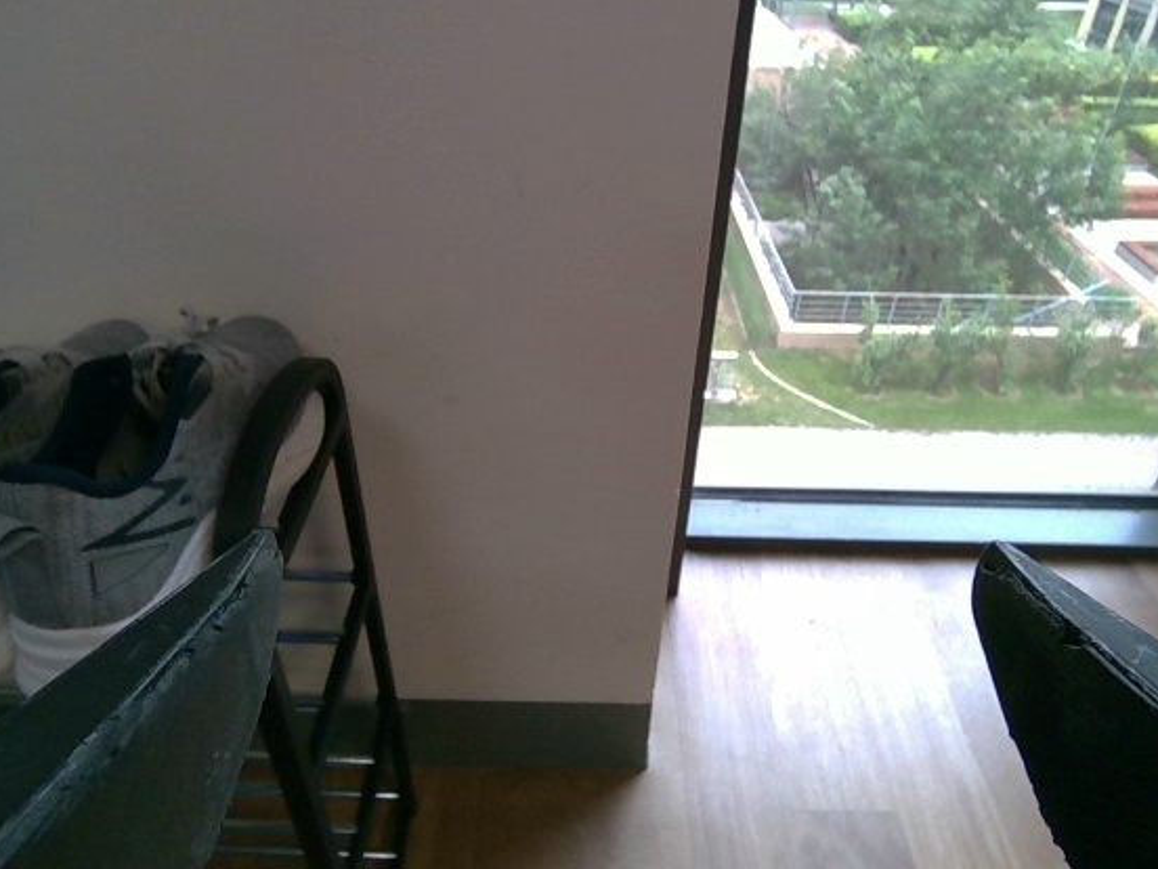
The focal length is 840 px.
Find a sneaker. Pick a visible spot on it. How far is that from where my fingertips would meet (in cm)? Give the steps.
Where the fingertips would meet: pixel (626, 562), depth ≈ 10.0 cm
Sneaker: pixel (95, 527), depth ≈ 34.3 cm
Forward = object depth − fingertip depth = 34.3 − 10.0 = 24.3 cm
Right of the fingertips ≈ -20.0 cm
Down from the fingertips ≈ 4.1 cm
Straight-line distance = √(forward² + right² + down²) = √(24.3² + (-20.0)² + 4.1²) = 31.7 cm
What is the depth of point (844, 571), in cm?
112.3
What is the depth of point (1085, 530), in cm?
118.9
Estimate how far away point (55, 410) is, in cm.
42.6
